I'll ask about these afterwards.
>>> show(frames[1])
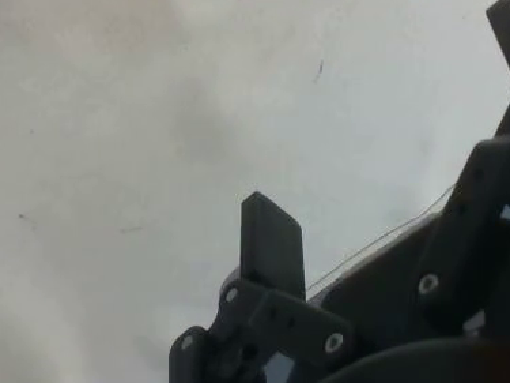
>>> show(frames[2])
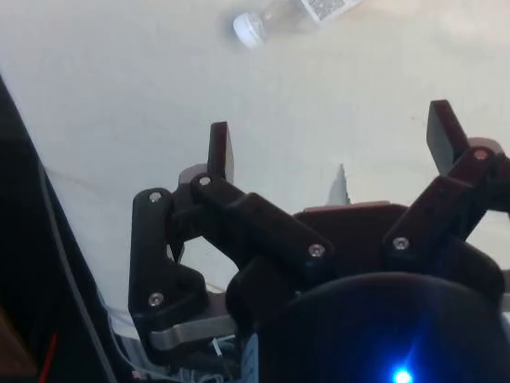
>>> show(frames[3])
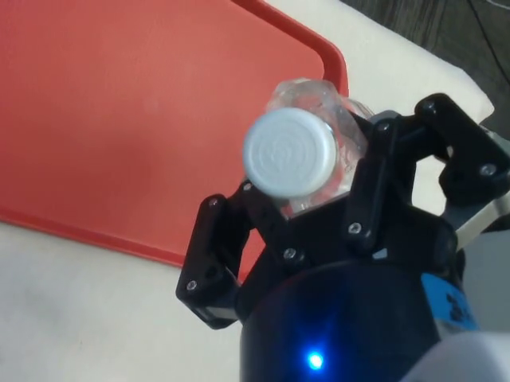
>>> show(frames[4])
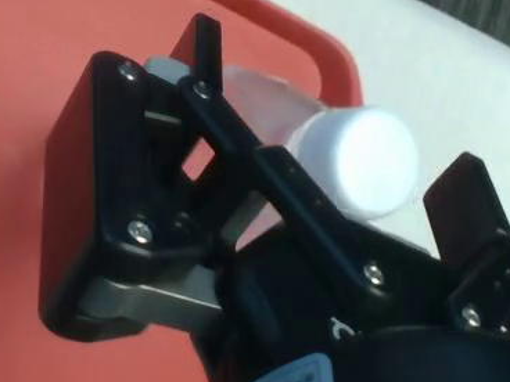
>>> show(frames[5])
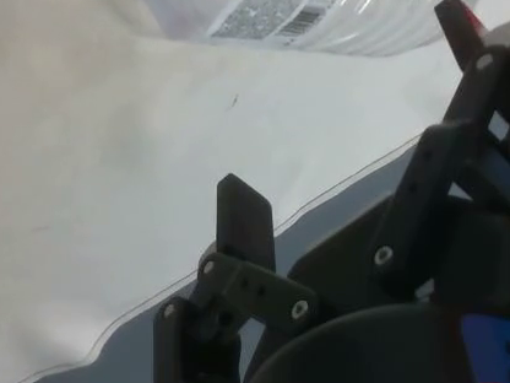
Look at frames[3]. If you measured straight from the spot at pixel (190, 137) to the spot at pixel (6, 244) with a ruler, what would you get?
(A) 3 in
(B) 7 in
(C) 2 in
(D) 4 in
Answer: B
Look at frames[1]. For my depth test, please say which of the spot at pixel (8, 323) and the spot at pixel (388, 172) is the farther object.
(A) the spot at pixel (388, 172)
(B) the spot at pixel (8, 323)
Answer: A
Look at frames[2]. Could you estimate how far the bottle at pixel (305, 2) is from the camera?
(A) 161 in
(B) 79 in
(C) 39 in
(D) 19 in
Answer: D
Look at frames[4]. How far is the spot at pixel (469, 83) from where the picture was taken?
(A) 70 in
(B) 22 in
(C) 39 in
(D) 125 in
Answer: B
